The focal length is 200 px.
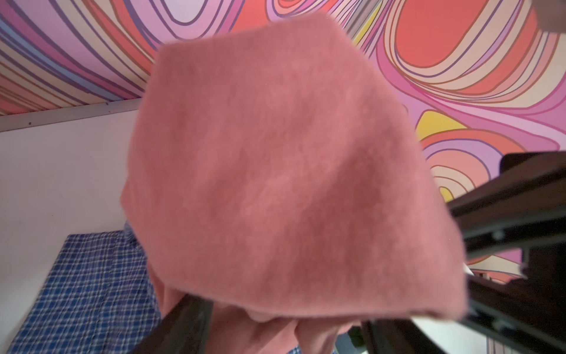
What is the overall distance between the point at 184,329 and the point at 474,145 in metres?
0.660

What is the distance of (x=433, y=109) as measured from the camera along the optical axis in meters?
0.515

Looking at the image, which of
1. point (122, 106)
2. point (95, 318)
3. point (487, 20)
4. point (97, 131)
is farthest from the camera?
point (487, 20)

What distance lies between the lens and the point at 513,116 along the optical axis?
42.4 cm

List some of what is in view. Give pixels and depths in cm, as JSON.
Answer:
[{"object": "blue checked shirt", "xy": [86, 291], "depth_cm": 17.5}]

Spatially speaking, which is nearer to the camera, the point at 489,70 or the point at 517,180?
the point at 517,180

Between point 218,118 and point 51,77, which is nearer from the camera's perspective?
point 218,118

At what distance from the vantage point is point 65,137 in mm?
233

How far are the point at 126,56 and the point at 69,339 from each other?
30.1 cm

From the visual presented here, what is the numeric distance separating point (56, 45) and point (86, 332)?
277 mm

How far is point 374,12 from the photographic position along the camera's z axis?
523 millimetres

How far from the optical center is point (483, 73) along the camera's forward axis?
1.421 ft

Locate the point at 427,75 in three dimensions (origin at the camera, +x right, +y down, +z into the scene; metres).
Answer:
(0.364, -0.233, 0.498)

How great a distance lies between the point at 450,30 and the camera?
44.5cm

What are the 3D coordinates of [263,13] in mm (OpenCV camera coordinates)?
(-36, -276, 362)

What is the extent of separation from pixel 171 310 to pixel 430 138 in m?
0.658

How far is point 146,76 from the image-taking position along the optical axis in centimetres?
30.9

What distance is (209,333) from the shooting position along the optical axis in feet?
0.311
